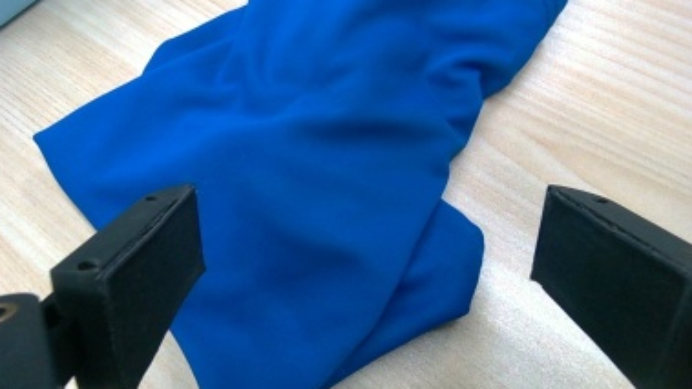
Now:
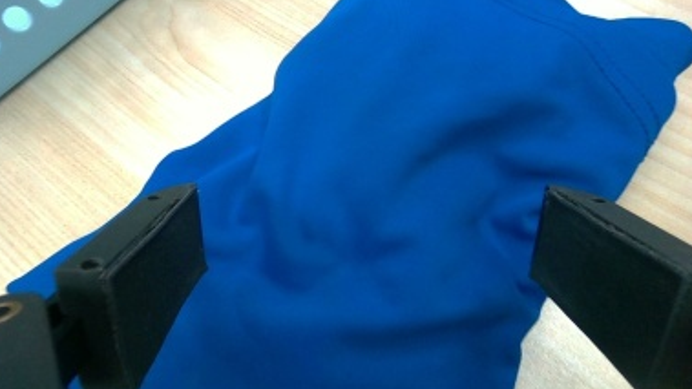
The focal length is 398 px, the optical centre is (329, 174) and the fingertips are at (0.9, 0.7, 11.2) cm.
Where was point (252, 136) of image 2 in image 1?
[233, 27]
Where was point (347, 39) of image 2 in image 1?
out of view
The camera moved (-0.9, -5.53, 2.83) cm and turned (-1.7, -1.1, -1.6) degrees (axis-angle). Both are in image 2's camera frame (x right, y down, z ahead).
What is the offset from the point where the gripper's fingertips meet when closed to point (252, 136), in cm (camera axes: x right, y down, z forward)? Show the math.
In image 1: (233, 27)
Lens distortion: small
Corrected for the turn = (233, 27) rotated by (1.7, 1.1, 1.6) degrees = (244, 12)
Parallax in y = 12 - 136 = -124 px
Pixels from centre = 12 - 174 = -162 px
Depth = (focal length * move down - pixels from centre * move ahead) / parallax = (398 * (-5.53) - (-162) * 2.83) / (-124) = (-2200.94 - (-458.46)) / (-124) = -1742.48 / (-124) = 14.1 cm
Right of the camera = (x - centre x) * depth / focal length = (252 - 329) * 14.1 / 398 = -2.7 cm
Down from the camera = (y - centre y) * depth / focal length = (136 - 174) * 14.1 / 398 = -1.3 cm
From the fingertips = (right, down, depth) - fingertips = (-2.7, -1.3, 14.1) - (0.9, 0.7, 11.2) = (-3.6, -2.0, 2.9) cm
If I closed now, would that point be between the fingertips? no
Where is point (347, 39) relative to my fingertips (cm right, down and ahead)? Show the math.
In image 1: out of view, so can't triangulate
Depth by eye ≈ 13.6 cm
Right of the camera = (x - centre x) * depth / focal length = (347 - 329) * 13.6 / 398 = 0.6 cm
Down from the camera = (y - centre y) * depth / focal length = (39 - 174) * 13.6 / 398 = -4.6 cm
From the fingertips = (right, down, depth) - fingertips = (0.6, -4.6, 13.6) - (0.9, 0.7, 11.2) = (-0.3, -5.3, 2.4) cm
If I closed now, would that point be between the fingertips? no
